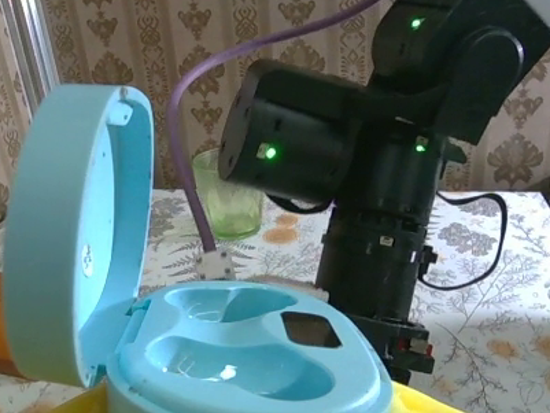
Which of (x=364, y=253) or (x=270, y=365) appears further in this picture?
(x=364, y=253)

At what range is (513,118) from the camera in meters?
0.705

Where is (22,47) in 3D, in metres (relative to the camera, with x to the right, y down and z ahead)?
(-0.370, -0.233, 0.762)

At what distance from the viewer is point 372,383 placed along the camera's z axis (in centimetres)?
7.3

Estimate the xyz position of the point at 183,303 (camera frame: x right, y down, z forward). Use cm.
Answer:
(-1.7, 1.8, 10.0)

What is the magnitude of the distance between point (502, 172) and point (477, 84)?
20.34 inches

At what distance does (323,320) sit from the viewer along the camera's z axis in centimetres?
9.2

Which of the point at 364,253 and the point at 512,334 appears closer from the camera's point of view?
the point at 364,253

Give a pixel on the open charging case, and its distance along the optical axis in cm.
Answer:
(237, 390), 6.8 cm

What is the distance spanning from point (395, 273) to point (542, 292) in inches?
10.42

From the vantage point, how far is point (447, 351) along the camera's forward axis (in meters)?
0.426

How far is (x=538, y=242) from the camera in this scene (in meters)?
0.571

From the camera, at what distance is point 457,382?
395 millimetres

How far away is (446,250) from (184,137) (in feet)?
1.389

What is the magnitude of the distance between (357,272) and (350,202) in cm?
3.9

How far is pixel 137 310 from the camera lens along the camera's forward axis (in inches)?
3.65

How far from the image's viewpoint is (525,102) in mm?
695

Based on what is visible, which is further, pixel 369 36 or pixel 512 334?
pixel 369 36
